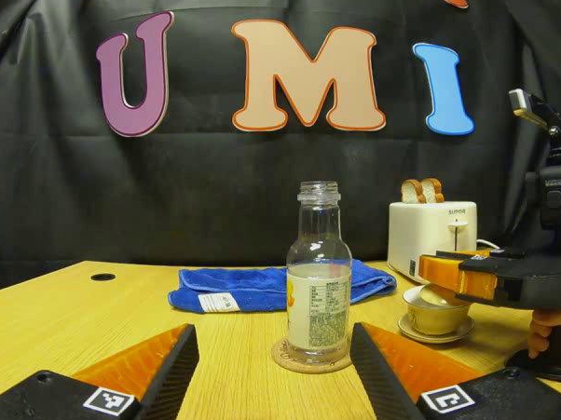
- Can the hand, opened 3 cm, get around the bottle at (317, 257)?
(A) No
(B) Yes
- A
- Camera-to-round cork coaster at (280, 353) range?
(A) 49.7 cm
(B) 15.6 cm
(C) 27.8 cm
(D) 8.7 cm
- C
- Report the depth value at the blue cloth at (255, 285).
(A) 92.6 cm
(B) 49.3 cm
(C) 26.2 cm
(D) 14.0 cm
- B
